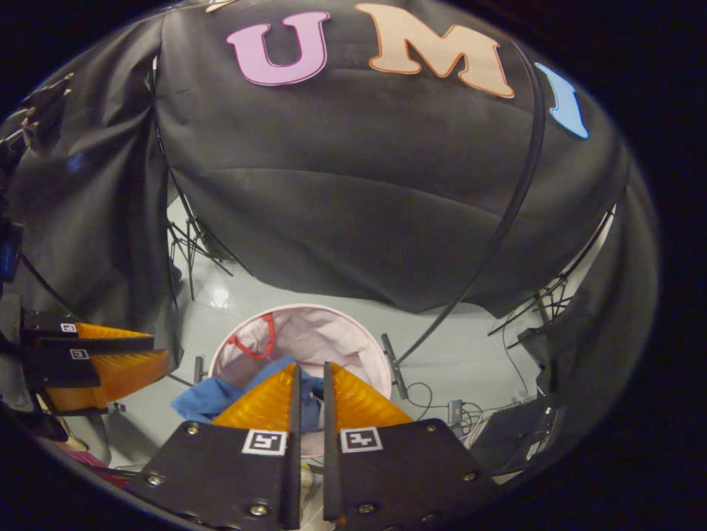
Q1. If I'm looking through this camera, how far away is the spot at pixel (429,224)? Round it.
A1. Approx. 62 centimetres

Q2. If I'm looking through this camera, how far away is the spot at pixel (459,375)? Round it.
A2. Approx. 87 centimetres

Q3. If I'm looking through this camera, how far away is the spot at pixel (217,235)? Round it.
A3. Approx. 80 centimetres

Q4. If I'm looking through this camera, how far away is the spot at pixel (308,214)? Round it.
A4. Approx. 66 centimetres

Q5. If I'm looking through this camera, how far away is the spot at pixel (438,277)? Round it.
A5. Approx. 78 centimetres

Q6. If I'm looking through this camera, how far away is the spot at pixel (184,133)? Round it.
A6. Approx. 46 centimetres

